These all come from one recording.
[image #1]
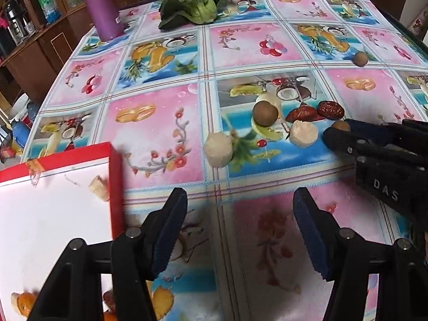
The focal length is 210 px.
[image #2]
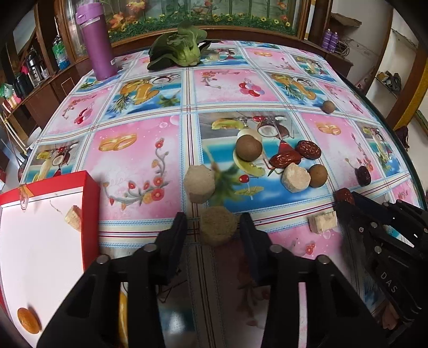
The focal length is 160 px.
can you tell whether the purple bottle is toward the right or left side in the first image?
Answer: left
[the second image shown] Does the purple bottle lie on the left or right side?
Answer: left
